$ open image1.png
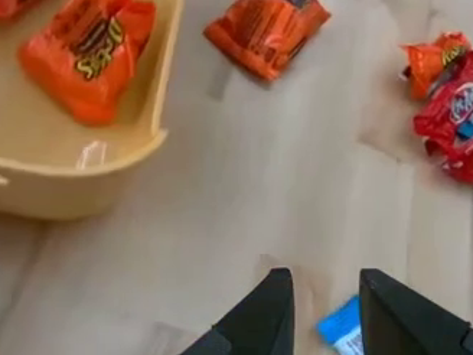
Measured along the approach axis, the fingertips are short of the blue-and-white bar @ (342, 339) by 100 mm.
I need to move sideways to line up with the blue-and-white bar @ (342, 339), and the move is 18 mm right.
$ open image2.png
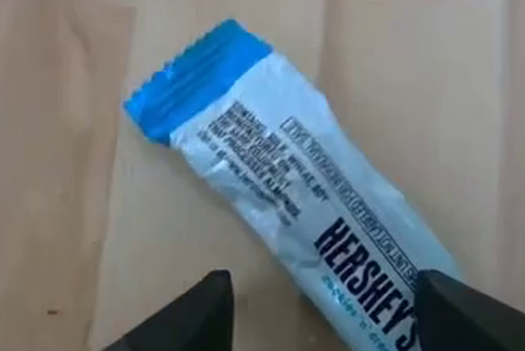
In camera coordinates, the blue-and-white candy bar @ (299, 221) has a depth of 106 mm.
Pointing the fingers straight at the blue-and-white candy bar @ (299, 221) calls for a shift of 6 mm left and 15 mm up.
